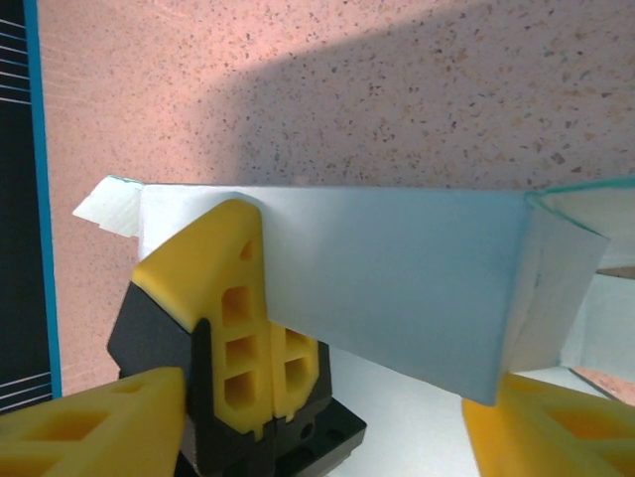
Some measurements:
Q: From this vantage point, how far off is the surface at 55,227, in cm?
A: 53.5 cm.
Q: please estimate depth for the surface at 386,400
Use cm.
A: 20.4 cm.
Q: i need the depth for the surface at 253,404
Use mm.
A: 108 mm.
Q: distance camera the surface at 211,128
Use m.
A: 0.286 m.
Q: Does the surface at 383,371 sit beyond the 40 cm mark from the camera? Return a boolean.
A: False
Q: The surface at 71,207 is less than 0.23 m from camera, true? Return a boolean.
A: False
